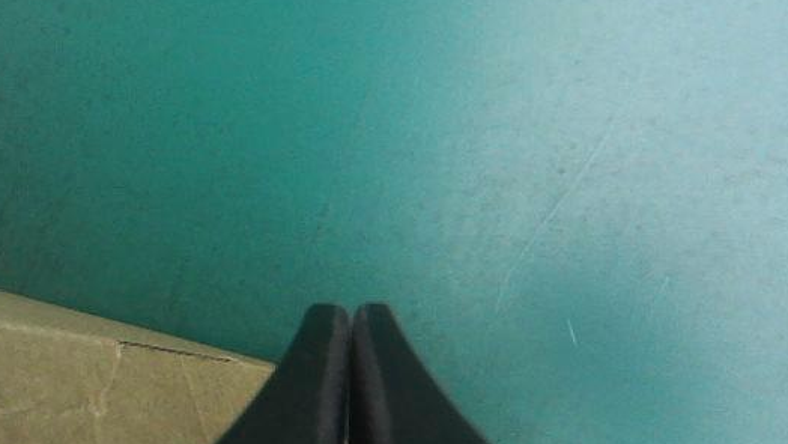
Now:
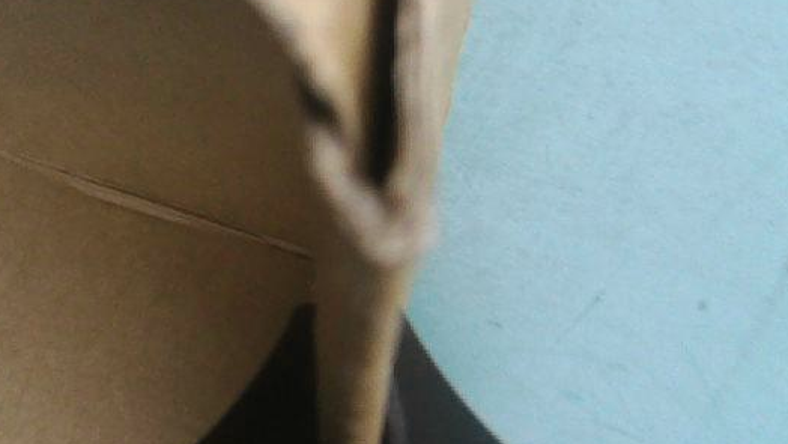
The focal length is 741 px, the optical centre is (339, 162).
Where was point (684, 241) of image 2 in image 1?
[746, 400]
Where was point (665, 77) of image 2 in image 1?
[675, 212]
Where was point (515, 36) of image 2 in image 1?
[498, 207]
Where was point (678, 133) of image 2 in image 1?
[707, 273]
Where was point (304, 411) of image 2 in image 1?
on the gripper
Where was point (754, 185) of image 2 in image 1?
out of view
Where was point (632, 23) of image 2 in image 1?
[622, 159]
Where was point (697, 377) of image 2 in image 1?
out of view
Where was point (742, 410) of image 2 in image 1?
out of view
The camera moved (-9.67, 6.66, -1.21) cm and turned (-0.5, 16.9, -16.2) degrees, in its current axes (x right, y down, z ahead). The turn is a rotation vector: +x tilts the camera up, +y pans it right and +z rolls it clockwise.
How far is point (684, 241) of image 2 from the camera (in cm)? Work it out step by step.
Match in image 1: (746, 400)
Lens distortion: small
Without the rotation = (746, 400) rotated by (0.5, -16.9, 16.2) degrees = (426, 436)
Shift in x = 426 − 684 = -258 px
Pixels from centre = 426 − 339 = 87 px
Depth = (focal length × move right − pixels from centre × move ahead) ÷ shift = (741 × (-9.67) − 87 × (-1.21)) ÷ (-258) = (-7165.47 − (-105.27)) ÷ (-258) = -7060.2 ÷ (-258) = 27.4 cm
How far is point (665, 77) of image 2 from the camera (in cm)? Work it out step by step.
Match in image 1: (675, 212)
Lens distortion: small
Without the rotation = (675, 212) rotated by (0.5, -16.9, 16.2) degrees = (415, 257)
Shift in x = 415 − 665 = -250 px
Pixels from centre = 415 − 339 = 76 px
Depth = (focal length × move right − pixels from centre × move ahead) ÷ shift = (741 × (-9.67) − 76 × (-1.21)) ÷ (-250) = (-7165.47 − (-91.96)) ÷ (-250) = -7073.51 ÷ (-250) = 28.3 cm
